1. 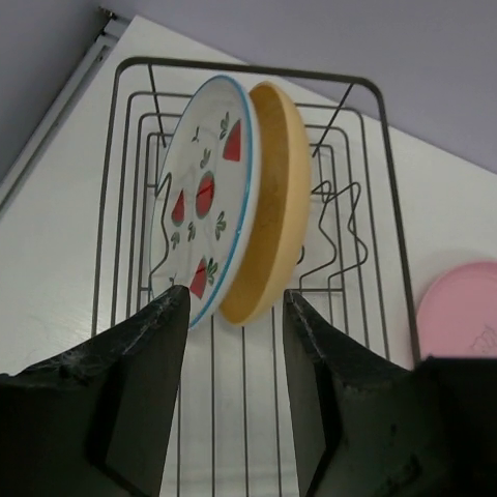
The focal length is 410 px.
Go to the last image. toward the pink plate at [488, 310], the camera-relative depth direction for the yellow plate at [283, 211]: farther
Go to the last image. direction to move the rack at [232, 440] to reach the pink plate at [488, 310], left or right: right
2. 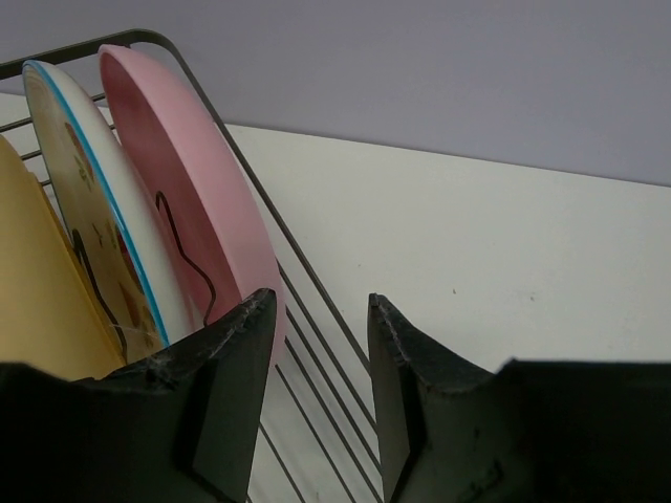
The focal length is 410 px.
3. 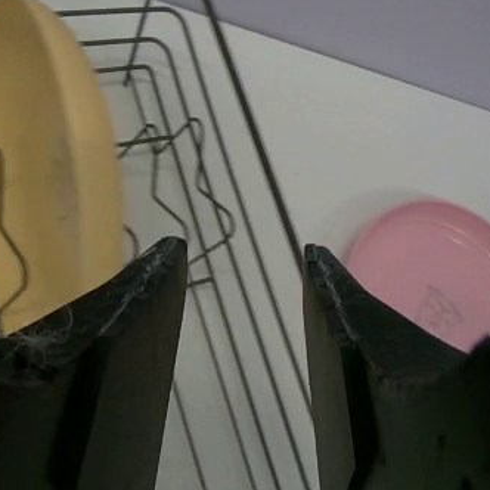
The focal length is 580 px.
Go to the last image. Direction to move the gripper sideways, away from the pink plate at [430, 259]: left.
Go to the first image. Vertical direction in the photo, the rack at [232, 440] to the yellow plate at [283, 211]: up.
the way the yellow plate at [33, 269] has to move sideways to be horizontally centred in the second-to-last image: right.
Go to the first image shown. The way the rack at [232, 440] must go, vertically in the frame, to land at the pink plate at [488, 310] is up.
